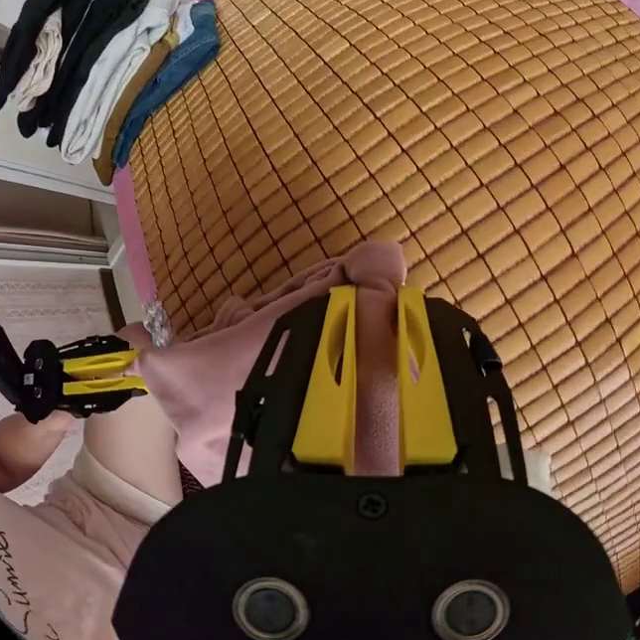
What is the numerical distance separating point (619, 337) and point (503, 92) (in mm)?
258

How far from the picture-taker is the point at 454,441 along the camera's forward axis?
0.196ft

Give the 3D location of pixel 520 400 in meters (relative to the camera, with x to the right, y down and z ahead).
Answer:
(0.170, 0.077, 0.195)

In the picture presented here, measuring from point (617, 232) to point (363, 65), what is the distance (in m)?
0.313

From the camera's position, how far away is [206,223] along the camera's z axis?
32.0 cm

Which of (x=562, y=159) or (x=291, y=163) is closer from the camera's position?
(x=562, y=159)

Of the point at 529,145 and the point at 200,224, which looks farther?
the point at 200,224

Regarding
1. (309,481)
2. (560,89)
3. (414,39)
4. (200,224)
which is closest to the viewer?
(309,481)

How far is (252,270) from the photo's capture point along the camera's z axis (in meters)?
0.294

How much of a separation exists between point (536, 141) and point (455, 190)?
9.4 centimetres

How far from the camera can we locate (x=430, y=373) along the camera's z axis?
76 millimetres

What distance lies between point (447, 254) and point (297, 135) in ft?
0.669

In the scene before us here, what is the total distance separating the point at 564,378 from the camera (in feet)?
0.578

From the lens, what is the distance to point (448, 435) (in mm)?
61

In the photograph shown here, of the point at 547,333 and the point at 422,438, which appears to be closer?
the point at 422,438

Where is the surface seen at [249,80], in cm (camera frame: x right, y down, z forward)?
(-11.1, -31.2, 28.2)

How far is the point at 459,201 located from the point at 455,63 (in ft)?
0.524

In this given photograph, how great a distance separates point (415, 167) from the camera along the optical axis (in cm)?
21.1

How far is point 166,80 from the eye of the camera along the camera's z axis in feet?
1.007

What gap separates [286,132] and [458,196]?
0.199 m

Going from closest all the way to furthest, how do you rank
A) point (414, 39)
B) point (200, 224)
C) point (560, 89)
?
1. point (560, 89)
2. point (414, 39)
3. point (200, 224)

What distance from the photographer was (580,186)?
15.0 centimetres

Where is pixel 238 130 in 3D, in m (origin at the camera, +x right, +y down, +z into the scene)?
(-0.113, -0.230, 0.293)
